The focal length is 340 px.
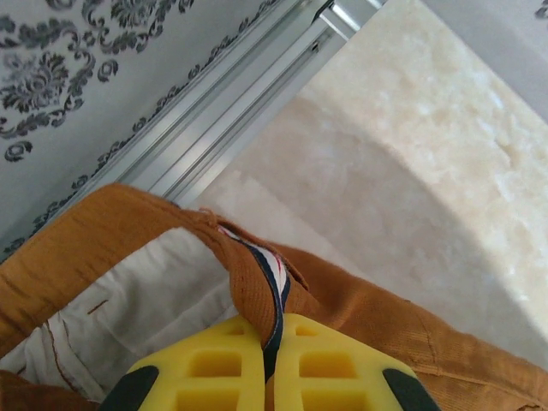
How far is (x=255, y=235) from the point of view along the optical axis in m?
0.218

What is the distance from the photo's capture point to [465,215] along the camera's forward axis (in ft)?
0.800

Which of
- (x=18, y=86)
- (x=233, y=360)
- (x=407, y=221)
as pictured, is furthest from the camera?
(x=407, y=221)

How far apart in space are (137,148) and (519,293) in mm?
303

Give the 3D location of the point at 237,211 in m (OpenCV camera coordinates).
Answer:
(-0.020, 0.002, 0.219)

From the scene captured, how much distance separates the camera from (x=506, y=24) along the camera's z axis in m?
0.241

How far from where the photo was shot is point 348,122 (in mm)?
238

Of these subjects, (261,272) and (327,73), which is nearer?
(261,272)

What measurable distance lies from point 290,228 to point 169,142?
114mm

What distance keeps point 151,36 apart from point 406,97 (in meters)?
0.178

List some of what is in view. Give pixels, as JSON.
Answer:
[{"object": "long pants", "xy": [386, 318]}]

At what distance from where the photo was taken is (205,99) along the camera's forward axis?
10.31 inches

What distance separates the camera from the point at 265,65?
0.883ft

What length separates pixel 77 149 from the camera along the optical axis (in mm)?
207

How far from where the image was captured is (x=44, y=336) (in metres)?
0.177

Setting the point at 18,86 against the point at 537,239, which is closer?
the point at 18,86

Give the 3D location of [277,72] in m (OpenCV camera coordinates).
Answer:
(0.007, -0.099, 0.245)

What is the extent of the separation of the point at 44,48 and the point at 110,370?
0.508 ft
